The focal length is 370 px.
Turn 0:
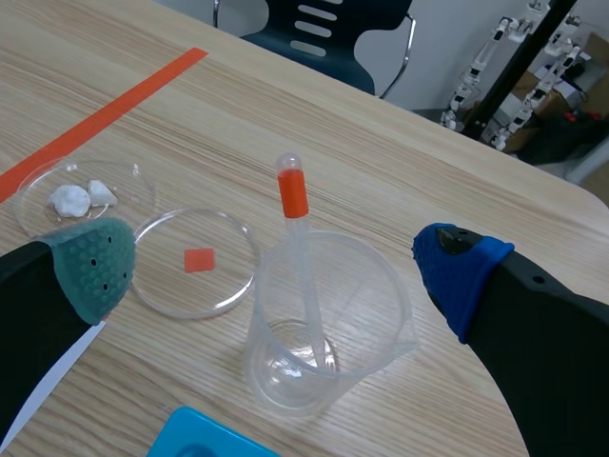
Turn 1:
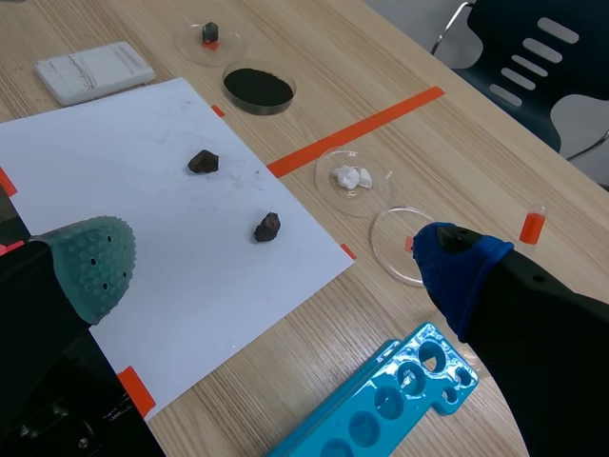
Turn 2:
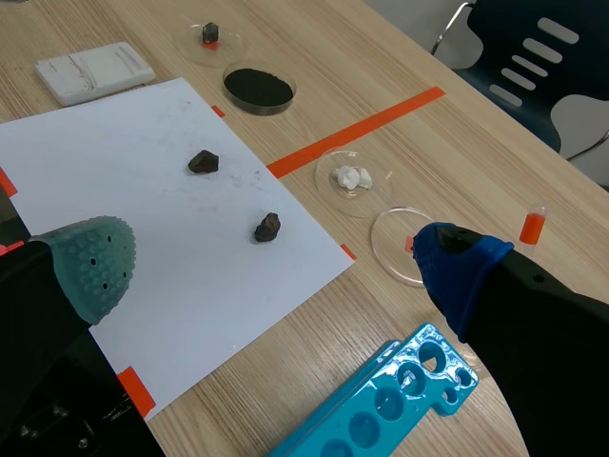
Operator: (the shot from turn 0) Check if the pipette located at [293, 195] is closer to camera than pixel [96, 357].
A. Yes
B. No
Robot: A.
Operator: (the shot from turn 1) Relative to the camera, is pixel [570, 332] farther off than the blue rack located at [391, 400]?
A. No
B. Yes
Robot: A.
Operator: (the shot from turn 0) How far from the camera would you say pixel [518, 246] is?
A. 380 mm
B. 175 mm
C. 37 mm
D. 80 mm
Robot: A.
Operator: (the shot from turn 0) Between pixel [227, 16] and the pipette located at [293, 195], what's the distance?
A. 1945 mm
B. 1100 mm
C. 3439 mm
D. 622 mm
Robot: B.
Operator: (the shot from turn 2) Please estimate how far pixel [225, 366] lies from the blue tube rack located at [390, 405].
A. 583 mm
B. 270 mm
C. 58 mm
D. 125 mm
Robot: D.
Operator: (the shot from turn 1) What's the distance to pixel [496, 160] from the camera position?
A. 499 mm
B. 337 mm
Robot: A.
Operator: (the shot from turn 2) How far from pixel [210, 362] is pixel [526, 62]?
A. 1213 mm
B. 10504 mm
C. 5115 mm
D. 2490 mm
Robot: A.
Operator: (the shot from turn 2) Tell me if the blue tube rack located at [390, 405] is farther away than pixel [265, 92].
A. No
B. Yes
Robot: A.
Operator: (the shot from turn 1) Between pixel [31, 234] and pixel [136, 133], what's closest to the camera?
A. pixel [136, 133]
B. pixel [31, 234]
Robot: B.
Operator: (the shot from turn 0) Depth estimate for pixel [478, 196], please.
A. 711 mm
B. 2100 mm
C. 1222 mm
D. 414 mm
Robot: D.
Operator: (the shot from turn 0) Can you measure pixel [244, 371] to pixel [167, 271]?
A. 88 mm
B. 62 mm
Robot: A.
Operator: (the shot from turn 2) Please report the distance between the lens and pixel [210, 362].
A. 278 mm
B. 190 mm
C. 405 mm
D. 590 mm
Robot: A.
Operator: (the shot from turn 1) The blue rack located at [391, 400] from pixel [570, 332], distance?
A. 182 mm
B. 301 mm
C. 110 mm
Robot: A.
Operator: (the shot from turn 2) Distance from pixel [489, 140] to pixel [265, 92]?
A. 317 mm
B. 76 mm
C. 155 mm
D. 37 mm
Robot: A.
